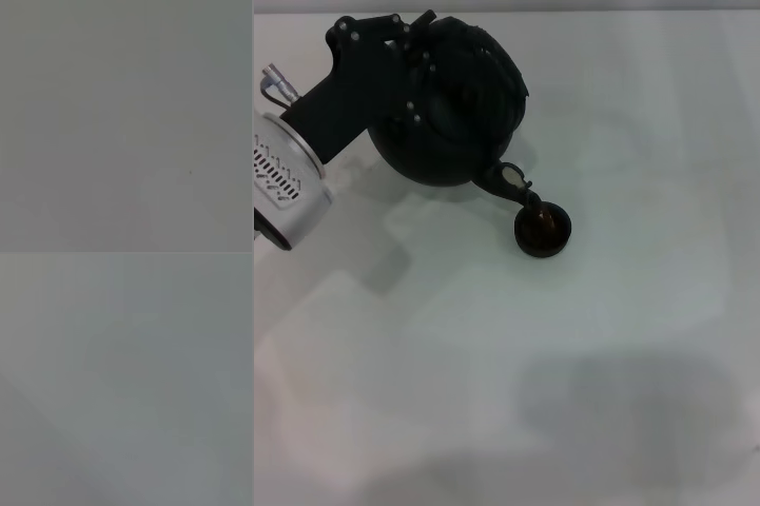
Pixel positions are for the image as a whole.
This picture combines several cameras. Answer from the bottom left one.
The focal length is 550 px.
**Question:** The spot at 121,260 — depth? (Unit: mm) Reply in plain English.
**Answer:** From the viewpoint of this photo, the spot at 121,260 is 474 millimeters away.

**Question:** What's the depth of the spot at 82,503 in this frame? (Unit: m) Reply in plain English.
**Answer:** The spot at 82,503 appears at a camera distance of 0.39 meters.

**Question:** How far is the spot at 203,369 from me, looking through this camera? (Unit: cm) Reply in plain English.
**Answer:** In camera coordinates, the spot at 203,369 has a depth of 48 centimeters.

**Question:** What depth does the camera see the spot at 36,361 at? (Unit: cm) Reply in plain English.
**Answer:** In this image, the depth of the spot at 36,361 is roughly 41 centimeters.

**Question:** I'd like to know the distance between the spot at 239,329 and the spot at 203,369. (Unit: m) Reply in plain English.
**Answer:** The vector from the spot at 239,329 to the spot at 203,369 has a length of 0.06 meters.

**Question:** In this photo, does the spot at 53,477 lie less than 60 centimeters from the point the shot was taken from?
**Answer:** yes

